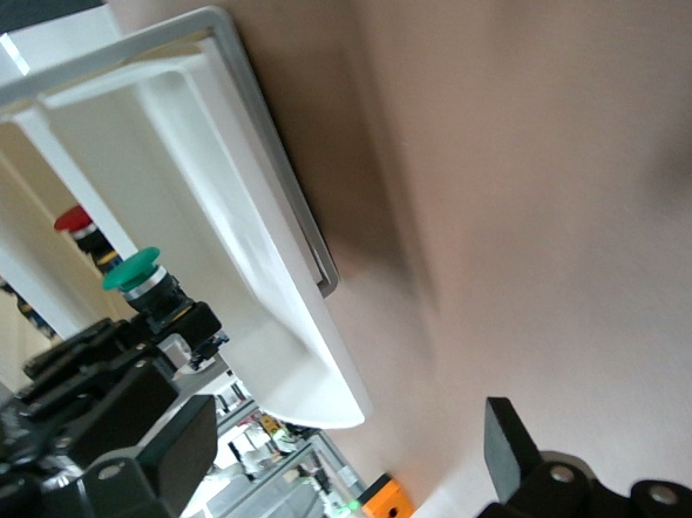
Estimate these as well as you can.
**Fingertips to the red cap, what's the distance, in mm? A rough figure will do.**
313

